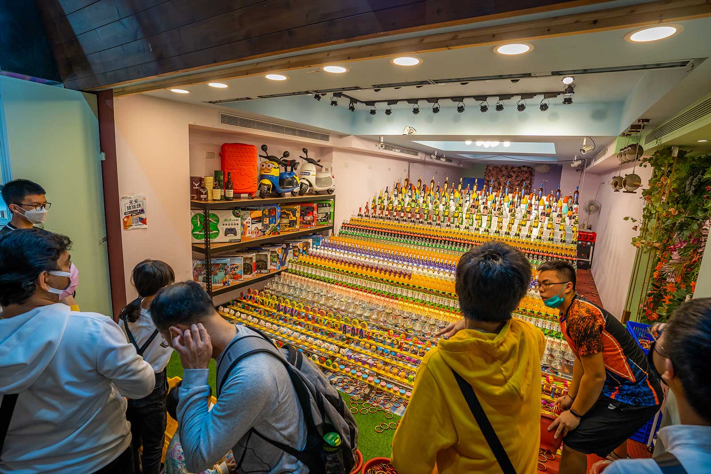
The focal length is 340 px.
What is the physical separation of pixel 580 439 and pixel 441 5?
2.37 m

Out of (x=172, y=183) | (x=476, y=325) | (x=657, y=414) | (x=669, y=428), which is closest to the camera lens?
(x=669, y=428)

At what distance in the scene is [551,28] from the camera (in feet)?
4.35

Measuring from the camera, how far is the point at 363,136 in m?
6.60

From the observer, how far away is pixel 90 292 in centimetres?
319

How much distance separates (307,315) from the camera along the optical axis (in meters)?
3.75

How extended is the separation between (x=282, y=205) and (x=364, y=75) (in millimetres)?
3653

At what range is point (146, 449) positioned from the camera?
6.38 ft

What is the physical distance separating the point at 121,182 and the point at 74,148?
1.82 ft

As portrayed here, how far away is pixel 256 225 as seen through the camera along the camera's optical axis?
16.8 feet

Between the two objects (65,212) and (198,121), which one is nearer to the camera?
(65,212)

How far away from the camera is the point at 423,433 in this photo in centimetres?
113

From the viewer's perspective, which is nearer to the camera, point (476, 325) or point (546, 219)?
point (476, 325)

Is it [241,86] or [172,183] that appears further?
[172,183]

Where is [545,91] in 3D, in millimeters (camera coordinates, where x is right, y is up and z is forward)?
(2501, 1914, 4438)

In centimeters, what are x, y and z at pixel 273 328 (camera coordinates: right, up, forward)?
(-88, -99, 364)

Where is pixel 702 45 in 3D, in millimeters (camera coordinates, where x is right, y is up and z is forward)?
(1750, 967, 1702)

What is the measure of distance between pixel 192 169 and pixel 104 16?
2.39 meters

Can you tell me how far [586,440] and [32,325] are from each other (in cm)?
268

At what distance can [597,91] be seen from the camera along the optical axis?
4.18 metres

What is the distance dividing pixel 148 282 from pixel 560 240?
202 inches

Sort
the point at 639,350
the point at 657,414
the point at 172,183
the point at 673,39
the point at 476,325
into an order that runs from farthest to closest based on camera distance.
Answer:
the point at 172,183 > the point at 657,414 > the point at 639,350 > the point at 673,39 > the point at 476,325

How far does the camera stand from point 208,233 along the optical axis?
432 cm
